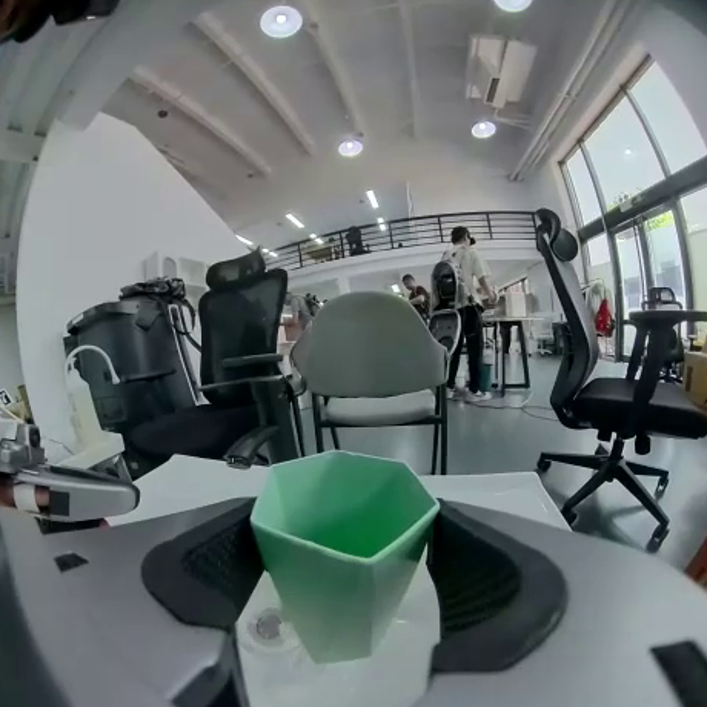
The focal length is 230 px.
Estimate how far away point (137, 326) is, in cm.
83.6
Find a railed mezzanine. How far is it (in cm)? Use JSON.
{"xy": [424, 229], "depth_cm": 491.9}
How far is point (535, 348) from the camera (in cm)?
392.0
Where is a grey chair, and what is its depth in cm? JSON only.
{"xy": [371, 348], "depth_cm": 58.0}
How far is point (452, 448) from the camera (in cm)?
136.4
